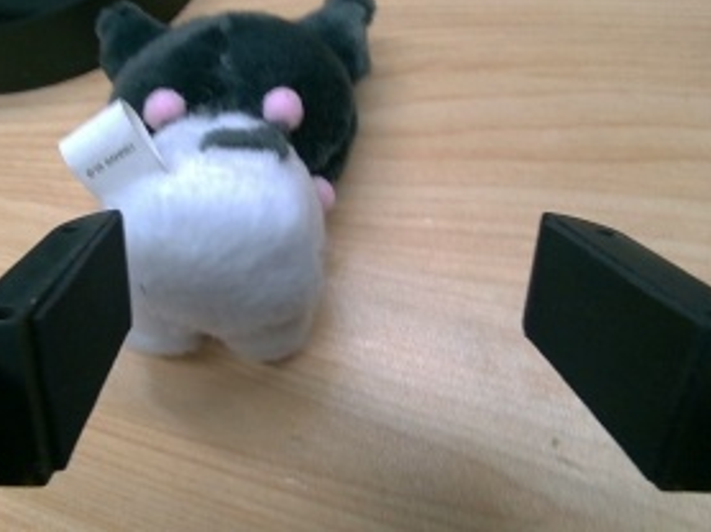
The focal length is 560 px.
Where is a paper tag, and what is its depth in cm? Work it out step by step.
Position in the image: (113, 149)
Endpoints: (88, 122), (135, 182)
Size in pixels = √((135 − 88)² + (182 − 122)²) = 76 px
Actual size ≈ 1.5 cm
Depth = focal length × actual size ÷ size in pixels = 560 × 1.5 ÷ 76 = 11.1 cm
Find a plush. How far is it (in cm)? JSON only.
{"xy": [234, 193], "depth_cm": 11.1}
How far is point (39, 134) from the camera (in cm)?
21.1
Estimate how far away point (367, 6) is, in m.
0.18
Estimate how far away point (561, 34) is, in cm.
20.1
